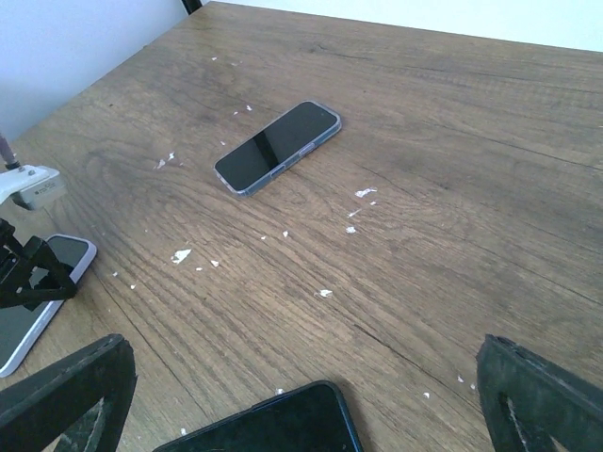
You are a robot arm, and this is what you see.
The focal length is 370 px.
the spot at pixel column 138, row 347 z-depth (cm): 32.8
the spot at pixel column 574, row 119 z-depth (cm): 35.0
the spot at pixel column 427, row 21 z-depth (cm): 50.1
